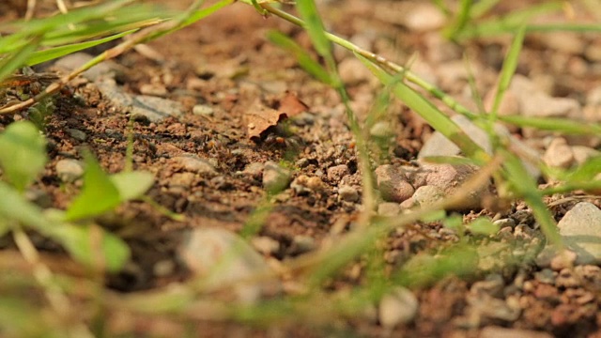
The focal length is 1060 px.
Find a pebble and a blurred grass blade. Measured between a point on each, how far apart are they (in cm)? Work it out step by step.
Pebble: at (227, 264), depth ≈ 26.1 cm
Blurred grass blade: at (428, 113), depth ≈ 31.8 cm
Offset in the image plane ≈ 6.9 cm
Depth offset = 31.8 − 26.1 = 5.7 cm
Straight-line distance = √(offset in the image plane² + depth offset²) = √(6.9² + 5.7²) = 8.9 cm
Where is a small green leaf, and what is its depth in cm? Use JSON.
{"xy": [94, 193], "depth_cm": 26.6}
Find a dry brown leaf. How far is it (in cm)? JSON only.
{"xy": [271, 114], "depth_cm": 36.3}
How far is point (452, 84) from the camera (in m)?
0.453
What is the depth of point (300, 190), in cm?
31.5
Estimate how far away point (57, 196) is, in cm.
29.1
